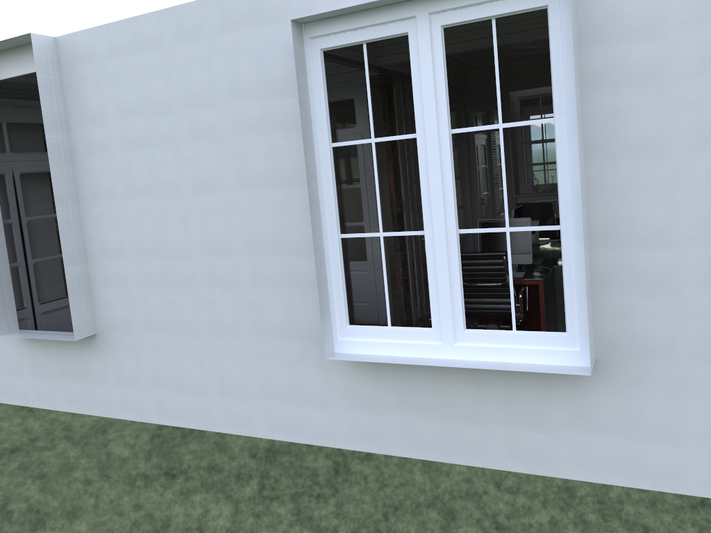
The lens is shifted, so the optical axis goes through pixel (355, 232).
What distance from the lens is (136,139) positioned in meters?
4.45

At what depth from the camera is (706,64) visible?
9.40 feet

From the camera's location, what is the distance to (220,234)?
4.23 m

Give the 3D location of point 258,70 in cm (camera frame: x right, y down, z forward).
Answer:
(-62, -103, 392)

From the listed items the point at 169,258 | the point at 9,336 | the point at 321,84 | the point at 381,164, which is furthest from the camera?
the point at 381,164

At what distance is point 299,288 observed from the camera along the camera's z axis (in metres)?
4.01

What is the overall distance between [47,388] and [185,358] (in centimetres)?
162

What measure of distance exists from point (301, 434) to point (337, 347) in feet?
2.63

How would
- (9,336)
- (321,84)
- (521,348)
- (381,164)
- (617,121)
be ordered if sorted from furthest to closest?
(381,164) → (9,336) → (321,84) → (521,348) → (617,121)

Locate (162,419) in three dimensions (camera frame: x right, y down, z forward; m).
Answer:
(-1.48, 1.44, 4.72)

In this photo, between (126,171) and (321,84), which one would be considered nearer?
(321,84)

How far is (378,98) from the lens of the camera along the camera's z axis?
9786 mm

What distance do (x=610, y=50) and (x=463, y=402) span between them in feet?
6.85

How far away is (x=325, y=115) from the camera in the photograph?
11.9 ft

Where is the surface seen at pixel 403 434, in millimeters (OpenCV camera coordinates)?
(296, 1256, 3823)

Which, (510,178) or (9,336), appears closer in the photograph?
(9,336)

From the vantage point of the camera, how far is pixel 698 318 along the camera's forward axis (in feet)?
9.91

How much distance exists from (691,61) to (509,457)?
2.31 metres

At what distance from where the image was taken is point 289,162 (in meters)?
3.92

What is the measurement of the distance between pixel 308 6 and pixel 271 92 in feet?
1.88

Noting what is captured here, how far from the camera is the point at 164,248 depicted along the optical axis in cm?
447

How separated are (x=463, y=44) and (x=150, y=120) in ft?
9.40

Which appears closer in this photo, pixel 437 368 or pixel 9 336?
pixel 437 368
